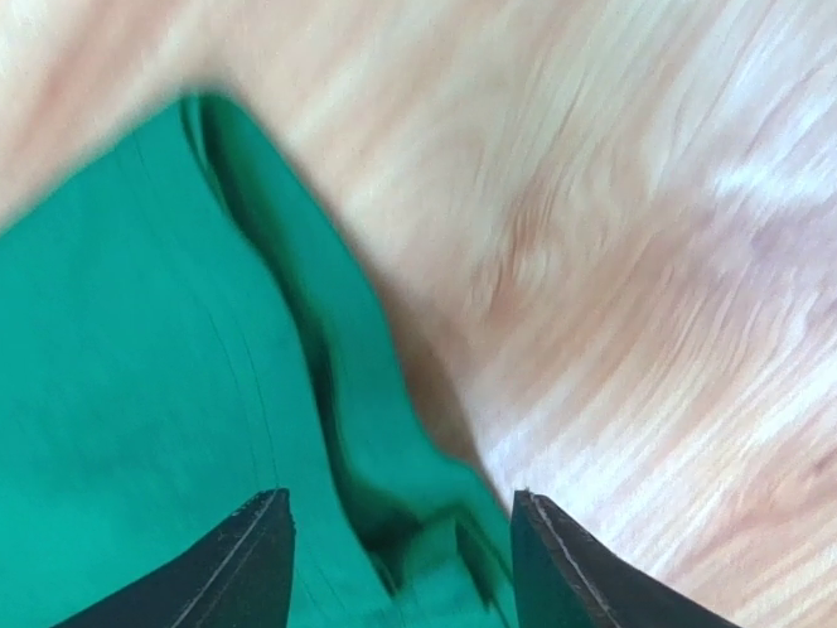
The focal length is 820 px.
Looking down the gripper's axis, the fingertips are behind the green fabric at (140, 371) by 5cm.
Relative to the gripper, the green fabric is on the left.
